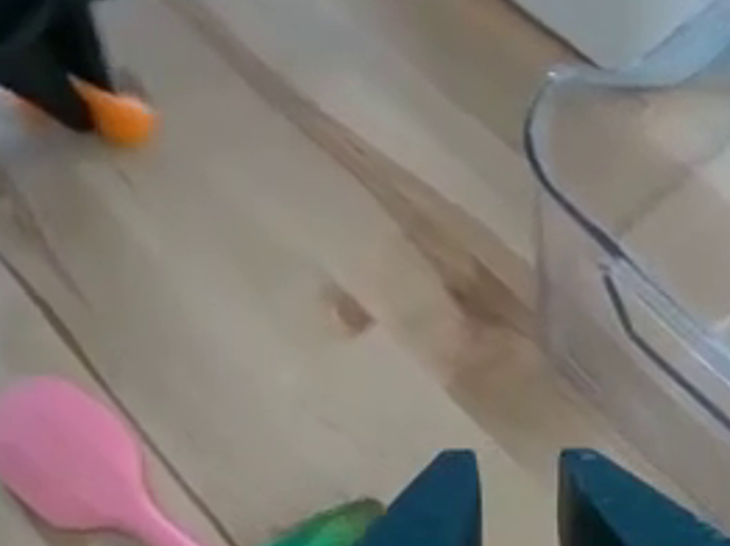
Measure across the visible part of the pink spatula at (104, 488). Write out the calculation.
Real span ~ 3.3 cm
Edge pixels: (70, 527), (141, 448)
Apparent span = sqrt((141 - 70)**2 + (527 - 448)**2) = 106 px
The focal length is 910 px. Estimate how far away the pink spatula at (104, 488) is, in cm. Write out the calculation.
Depth = focal length * real span / apparent span = 910 * 3.3 / 106 = 28.3 cm
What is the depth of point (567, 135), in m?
0.361
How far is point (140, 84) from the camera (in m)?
0.375
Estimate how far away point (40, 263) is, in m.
0.338
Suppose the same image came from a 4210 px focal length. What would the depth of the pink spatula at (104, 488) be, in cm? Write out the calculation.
Depth = focal length * real span / apparent span = 4210 * 3.3 / 106 = 131.1 cm
